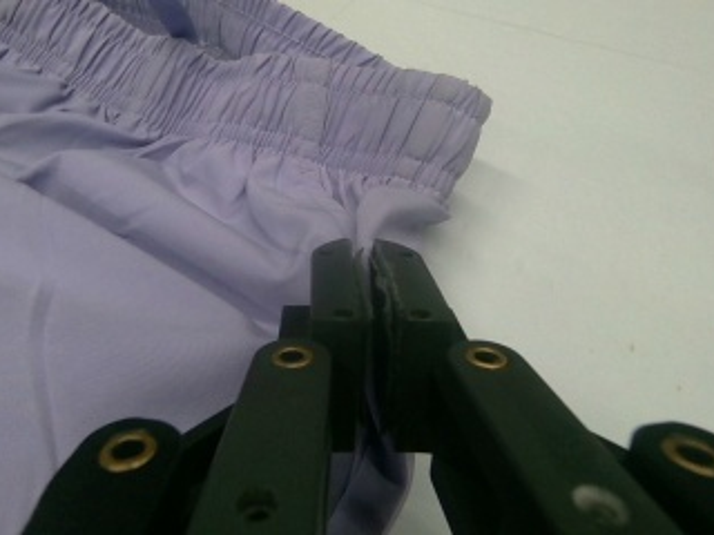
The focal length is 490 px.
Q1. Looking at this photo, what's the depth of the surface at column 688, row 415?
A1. 13.4 centimetres or so.

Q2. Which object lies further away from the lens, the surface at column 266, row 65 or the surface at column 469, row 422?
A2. The surface at column 266, row 65 sits farther back.

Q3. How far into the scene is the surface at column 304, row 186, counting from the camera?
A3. I'd estimate 16.8 centimetres.

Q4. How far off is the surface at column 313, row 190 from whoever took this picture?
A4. Approximately 16.6 centimetres.

